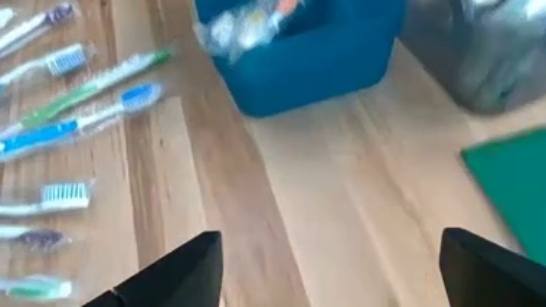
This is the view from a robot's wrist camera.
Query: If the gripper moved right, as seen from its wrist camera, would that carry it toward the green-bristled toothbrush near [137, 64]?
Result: no
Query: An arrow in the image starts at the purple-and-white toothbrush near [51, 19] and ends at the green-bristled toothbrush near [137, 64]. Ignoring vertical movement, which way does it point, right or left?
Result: right
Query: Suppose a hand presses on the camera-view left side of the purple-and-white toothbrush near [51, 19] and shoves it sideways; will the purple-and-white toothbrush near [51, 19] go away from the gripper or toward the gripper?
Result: toward the gripper
